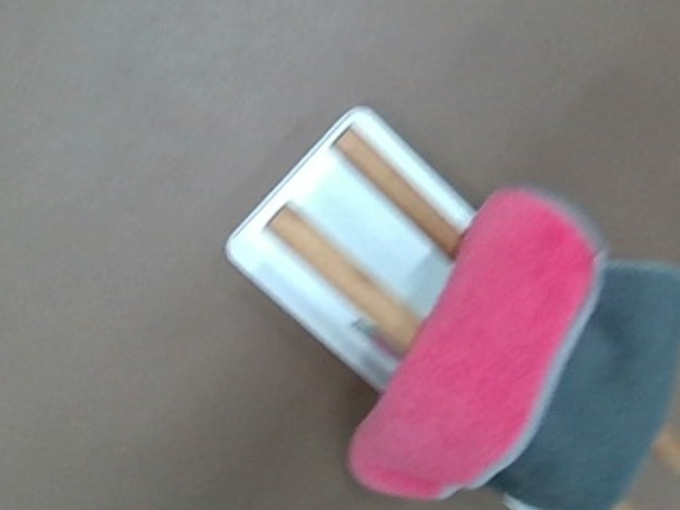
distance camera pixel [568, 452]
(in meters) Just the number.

0.341

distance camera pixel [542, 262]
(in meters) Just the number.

0.331

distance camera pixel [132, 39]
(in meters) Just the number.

0.427

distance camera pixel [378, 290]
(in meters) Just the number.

0.412

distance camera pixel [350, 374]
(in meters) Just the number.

0.462

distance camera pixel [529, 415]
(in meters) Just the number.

0.328

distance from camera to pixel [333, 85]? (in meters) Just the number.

0.442

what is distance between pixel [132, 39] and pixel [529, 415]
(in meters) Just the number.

0.267

